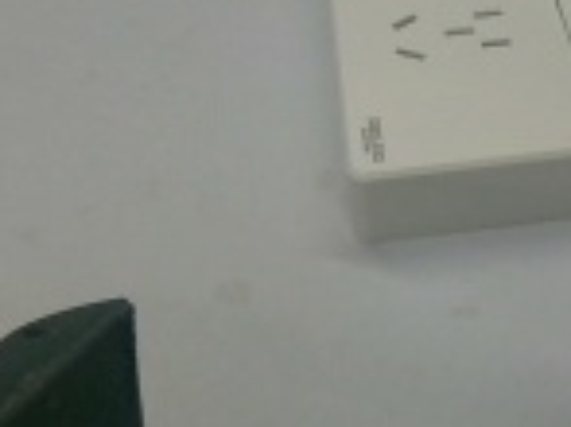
The range from the camera to the surface at (36, 304) is 8.9 inches.
The power strip at (487, 9) lies at roughly 9.3 inches from the camera.
In camera coordinates, the surface at (36, 215) has a depth of 9.7 inches.
